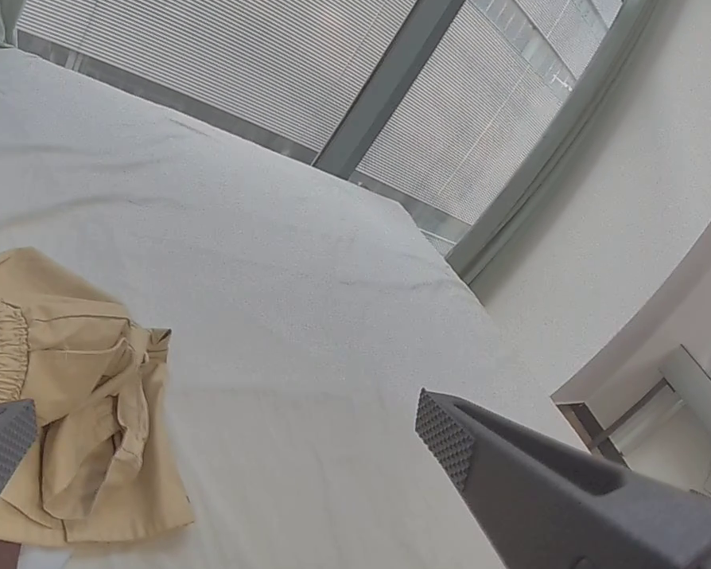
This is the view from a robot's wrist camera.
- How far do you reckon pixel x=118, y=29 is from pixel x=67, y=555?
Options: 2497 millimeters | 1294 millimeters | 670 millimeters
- 1294 millimeters
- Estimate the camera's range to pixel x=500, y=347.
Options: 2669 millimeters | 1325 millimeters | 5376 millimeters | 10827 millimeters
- 1325 millimeters
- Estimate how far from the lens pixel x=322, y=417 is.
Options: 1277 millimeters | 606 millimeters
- 606 millimeters
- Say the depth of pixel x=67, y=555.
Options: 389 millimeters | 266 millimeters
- 266 millimeters
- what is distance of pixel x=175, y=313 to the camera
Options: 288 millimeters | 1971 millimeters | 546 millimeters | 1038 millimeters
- 546 millimeters
